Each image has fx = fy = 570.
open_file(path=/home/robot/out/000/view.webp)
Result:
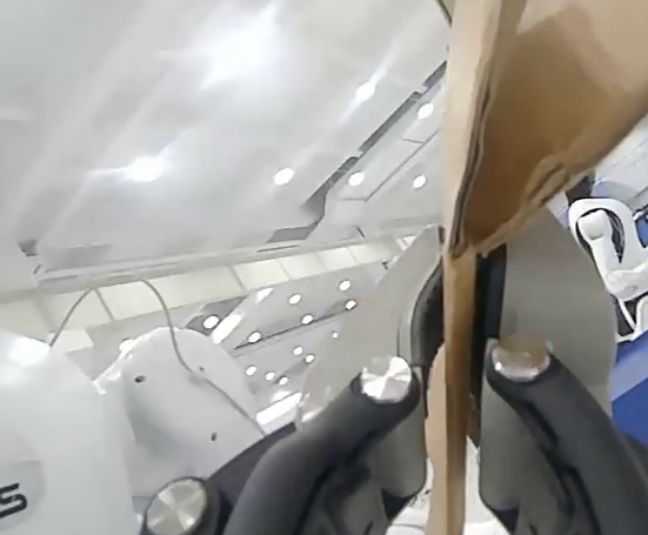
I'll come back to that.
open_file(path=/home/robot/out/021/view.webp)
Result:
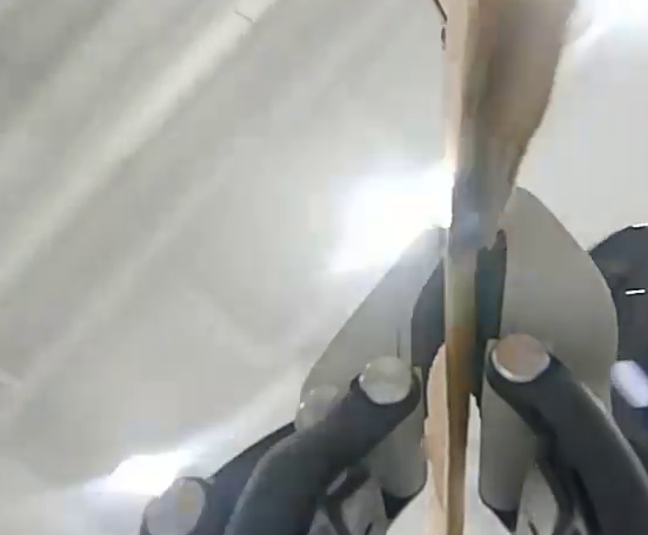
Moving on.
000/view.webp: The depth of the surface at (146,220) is eighteen feet.
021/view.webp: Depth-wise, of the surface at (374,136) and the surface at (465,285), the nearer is the surface at (465,285).
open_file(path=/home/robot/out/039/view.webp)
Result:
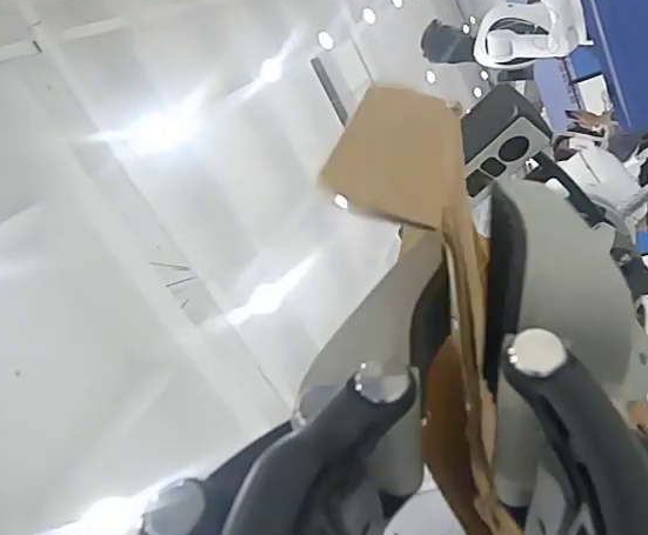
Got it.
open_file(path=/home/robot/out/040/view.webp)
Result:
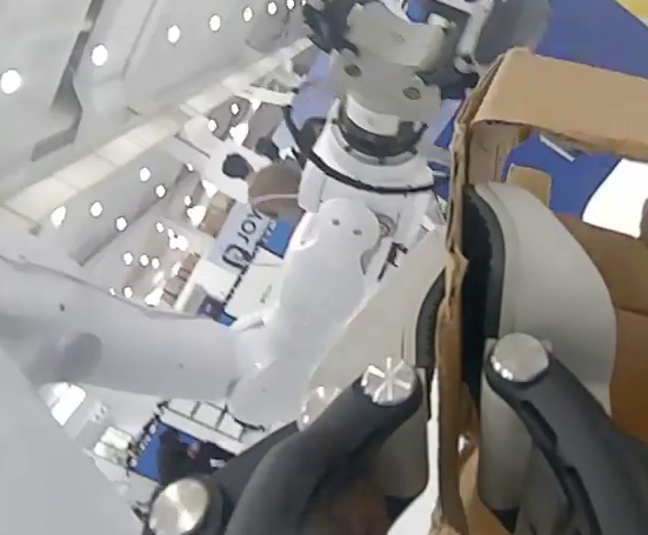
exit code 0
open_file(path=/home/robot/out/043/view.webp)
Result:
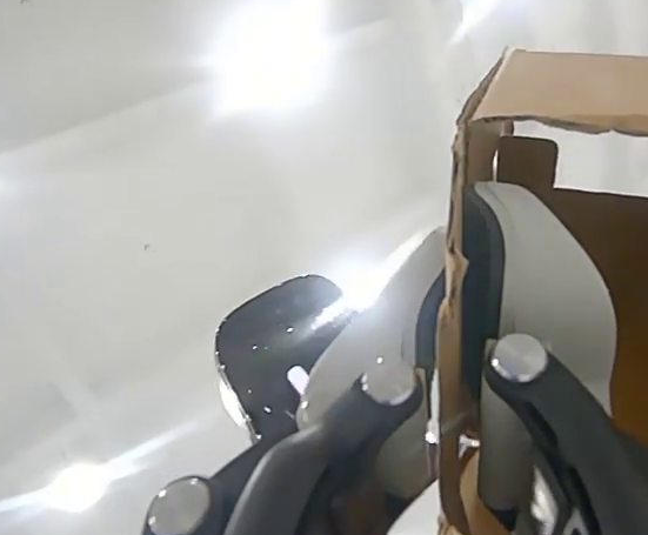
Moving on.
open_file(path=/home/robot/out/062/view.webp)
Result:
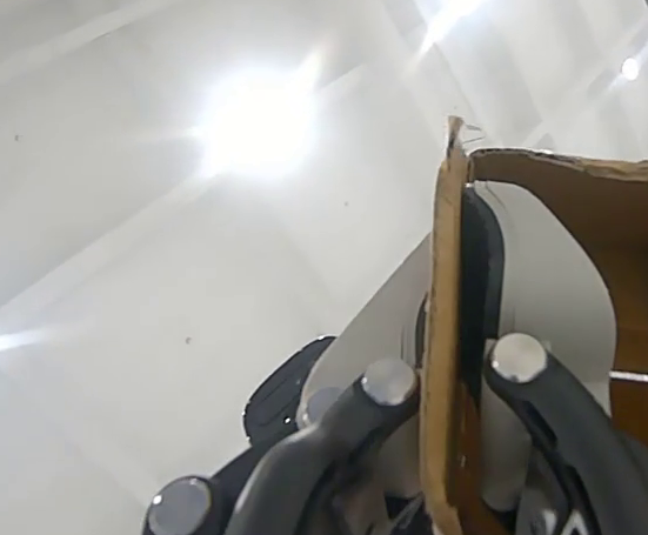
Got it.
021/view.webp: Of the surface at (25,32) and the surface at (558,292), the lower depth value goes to the surface at (558,292).
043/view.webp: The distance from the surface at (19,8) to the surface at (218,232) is six feet.
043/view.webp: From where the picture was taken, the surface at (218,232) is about fourteen feet away.
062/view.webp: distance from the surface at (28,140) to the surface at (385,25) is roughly nine feet
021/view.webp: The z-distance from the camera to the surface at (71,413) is eighteen feet.
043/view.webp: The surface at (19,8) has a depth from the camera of twelve feet.
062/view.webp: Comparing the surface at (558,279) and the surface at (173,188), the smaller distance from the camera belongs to the surface at (558,279).
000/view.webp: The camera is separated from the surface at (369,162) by twenty-one feet.
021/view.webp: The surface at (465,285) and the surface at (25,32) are sixteen feet apart.
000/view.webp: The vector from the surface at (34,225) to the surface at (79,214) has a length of one foot.
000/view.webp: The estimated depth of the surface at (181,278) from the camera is nineteen feet.
